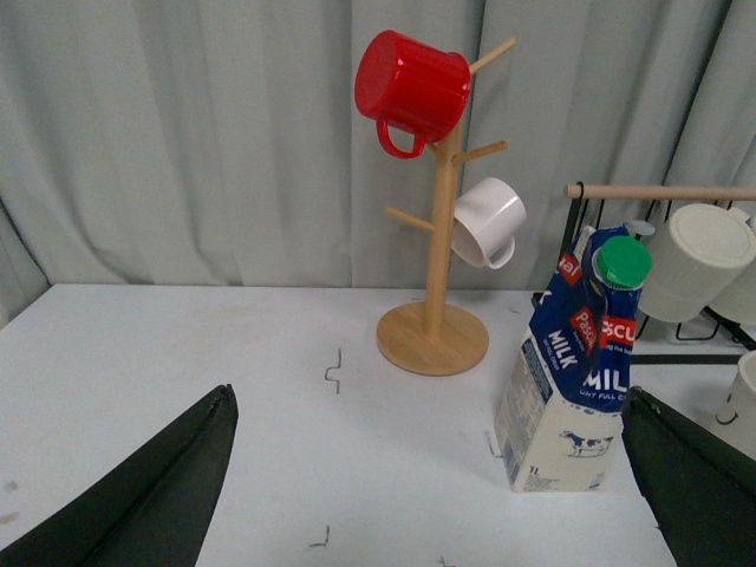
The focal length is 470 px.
To be placed on the wooden mug tree, does the small white mug at pixel (489, 213) have to go down or up in the frame?
A. down
B. up
Answer: A. down
Toward the small white mug at pixel (489, 213), how far does the red mug at pixel (410, 85) need to go in each camera direction: left/right, up/down, forward/back?
A. right: 8.4 centimetres, down: 7.4 centimetres, forward: 11.3 centimetres
B. left: 8.4 centimetres, up: 7.4 centimetres, forward: 11.3 centimetres
C. right: 8.4 centimetres, up: 7.4 centimetres, forward: 11.3 centimetres
D. left: 8.4 centimetres, down: 7.4 centimetres, forward: 11.3 centimetres
Answer: A. right: 8.4 centimetres, down: 7.4 centimetres, forward: 11.3 centimetres
Does the red mug at pixel (410, 85) have to move farther from or closer to the camera to get to the wooden mug tree?
A. closer
B. farther
Answer: B. farther
Based on the image, should the gripper go left or right to approach the wooden mug tree?
A. right
B. left
Answer: A. right
